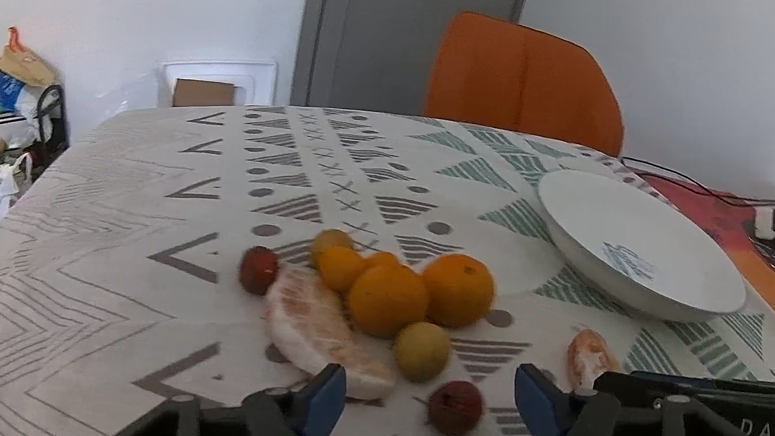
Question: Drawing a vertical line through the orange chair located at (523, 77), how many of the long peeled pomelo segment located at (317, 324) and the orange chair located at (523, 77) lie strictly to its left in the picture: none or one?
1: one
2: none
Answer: 1: one

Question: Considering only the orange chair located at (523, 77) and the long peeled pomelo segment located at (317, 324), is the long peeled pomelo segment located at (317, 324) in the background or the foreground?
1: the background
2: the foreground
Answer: 2: the foreground

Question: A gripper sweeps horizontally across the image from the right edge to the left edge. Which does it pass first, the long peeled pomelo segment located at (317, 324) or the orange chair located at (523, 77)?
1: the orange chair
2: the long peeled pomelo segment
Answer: 1: the orange chair

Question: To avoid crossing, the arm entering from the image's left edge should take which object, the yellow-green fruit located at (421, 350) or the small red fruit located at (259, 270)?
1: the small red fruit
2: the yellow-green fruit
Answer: 1: the small red fruit

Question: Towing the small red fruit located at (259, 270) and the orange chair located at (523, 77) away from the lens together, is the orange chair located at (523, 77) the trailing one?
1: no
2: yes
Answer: 1: no

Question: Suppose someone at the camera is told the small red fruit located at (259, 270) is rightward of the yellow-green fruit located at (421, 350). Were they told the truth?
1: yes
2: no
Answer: 2: no

